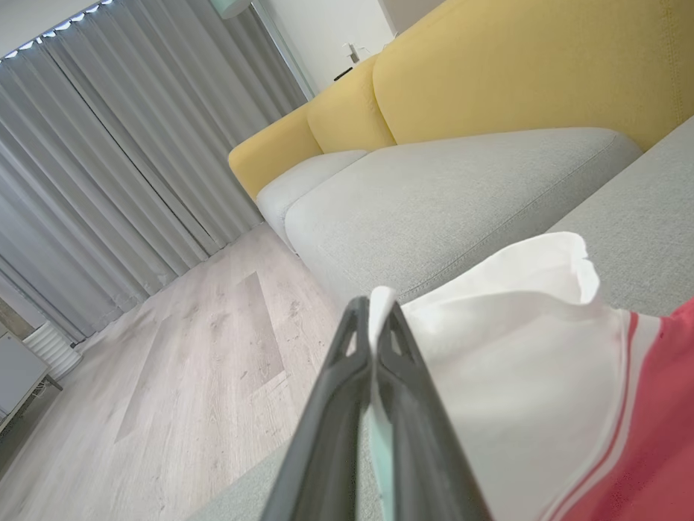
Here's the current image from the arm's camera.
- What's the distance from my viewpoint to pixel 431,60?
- 1049 millimeters
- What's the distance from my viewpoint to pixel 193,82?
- 3088 millimeters
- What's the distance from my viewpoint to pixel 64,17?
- 2725 millimeters
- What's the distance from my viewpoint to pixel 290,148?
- 2604 millimeters
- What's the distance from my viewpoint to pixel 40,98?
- 2830 millimeters
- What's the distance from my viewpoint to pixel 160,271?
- 3341 millimeters
